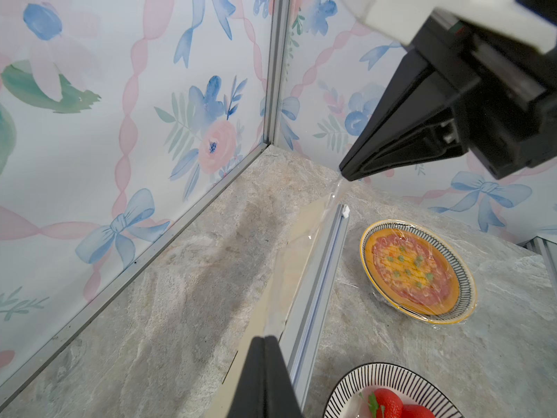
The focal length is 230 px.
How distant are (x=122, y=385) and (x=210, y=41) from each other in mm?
528

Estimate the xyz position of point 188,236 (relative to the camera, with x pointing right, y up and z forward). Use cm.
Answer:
(-18.6, -5.3, 46.9)

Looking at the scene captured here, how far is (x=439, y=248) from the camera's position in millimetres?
502

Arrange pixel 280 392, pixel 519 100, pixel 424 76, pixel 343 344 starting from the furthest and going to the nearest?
pixel 343 344, pixel 424 76, pixel 519 100, pixel 280 392

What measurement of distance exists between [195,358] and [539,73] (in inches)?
16.38

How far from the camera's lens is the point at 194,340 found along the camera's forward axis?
34.7 cm

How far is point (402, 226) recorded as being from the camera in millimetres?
526

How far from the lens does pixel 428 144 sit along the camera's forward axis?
0.178 metres

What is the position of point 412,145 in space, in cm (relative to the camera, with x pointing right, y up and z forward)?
(9.8, 4.4, 17.9)

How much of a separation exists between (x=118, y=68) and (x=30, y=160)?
0.482ft

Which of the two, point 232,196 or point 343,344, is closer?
point 343,344

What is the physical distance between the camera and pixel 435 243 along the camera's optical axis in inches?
20.02

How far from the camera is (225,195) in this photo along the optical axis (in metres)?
0.557

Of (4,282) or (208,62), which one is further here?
(208,62)

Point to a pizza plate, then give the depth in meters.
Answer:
(465, 280), 0.454 meters

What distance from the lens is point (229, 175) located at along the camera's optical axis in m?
0.608

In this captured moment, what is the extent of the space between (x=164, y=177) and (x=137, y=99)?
0.139 metres

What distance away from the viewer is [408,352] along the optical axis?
383 millimetres
